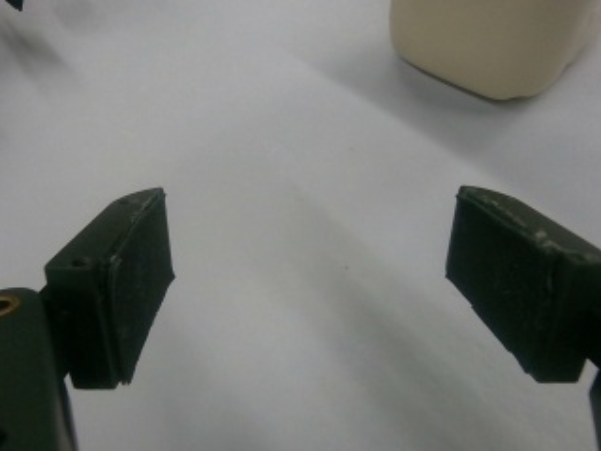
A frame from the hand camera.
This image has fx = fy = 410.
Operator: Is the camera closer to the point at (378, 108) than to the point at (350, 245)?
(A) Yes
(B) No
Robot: B
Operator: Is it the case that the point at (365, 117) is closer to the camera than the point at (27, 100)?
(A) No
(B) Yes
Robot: B
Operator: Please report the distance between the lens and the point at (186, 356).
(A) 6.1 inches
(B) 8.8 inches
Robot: A
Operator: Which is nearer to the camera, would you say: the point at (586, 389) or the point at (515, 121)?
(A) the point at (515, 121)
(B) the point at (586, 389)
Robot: B
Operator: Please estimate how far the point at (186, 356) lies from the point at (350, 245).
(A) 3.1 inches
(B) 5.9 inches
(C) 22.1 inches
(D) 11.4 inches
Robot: A
